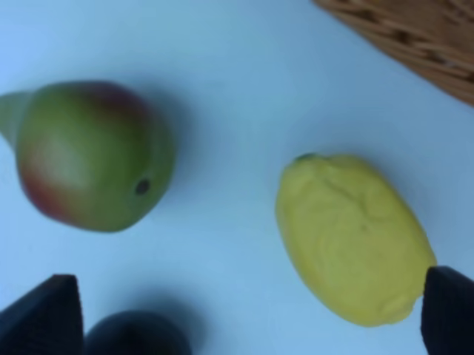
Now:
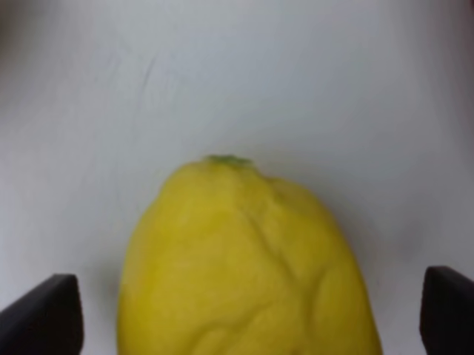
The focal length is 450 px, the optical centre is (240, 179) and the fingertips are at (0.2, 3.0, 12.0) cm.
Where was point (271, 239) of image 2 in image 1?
[335, 183]
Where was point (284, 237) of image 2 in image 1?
[341, 180]
